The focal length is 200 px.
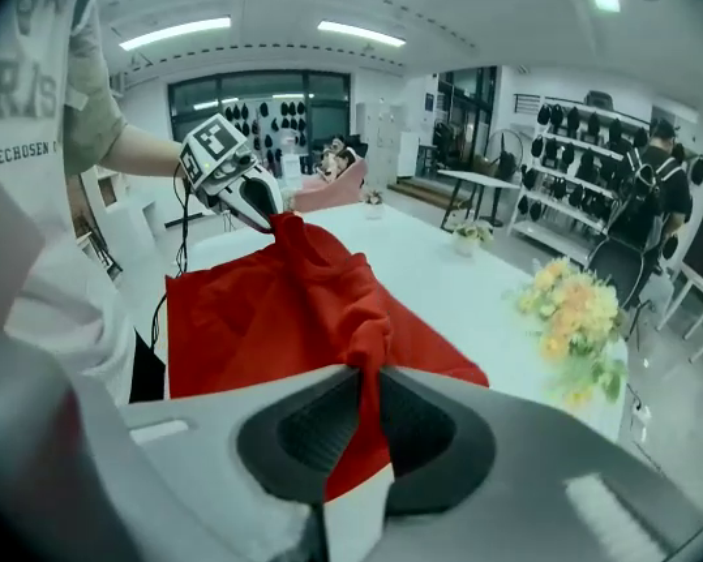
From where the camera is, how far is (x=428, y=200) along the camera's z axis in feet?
10.72

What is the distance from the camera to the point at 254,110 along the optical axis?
2782mm

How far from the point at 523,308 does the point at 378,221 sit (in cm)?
41.0

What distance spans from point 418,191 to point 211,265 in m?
3.97

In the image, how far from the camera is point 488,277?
317 millimetres

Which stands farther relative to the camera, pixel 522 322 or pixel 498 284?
pixel 498 284

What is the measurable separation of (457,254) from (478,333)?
0.21 m

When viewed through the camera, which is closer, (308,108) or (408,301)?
(408,301)

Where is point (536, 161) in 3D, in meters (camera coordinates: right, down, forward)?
(2.211, -1.434, 1.549)

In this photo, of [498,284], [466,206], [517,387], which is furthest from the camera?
[466,206]

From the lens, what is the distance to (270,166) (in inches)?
137.59

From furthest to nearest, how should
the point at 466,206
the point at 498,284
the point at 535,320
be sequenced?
1. the point at 466,206
2. the point at 498,284
3. the point at 535,320

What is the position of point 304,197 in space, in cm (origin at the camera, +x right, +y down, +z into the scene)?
(-44.9, -77.7, 174.9)

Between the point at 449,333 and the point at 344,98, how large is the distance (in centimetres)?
500.4

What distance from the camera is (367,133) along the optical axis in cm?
328.3

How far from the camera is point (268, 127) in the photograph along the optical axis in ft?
10.05

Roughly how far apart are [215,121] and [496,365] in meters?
0.49

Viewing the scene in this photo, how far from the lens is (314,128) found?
3.42 metres

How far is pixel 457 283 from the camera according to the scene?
1.023 ft

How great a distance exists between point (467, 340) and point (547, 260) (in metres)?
2.66

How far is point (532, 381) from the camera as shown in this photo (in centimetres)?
16.2

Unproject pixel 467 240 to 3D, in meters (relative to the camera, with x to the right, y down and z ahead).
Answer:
(0.230, -0.079, 0.349)

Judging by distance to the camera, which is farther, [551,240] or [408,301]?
[551,240]
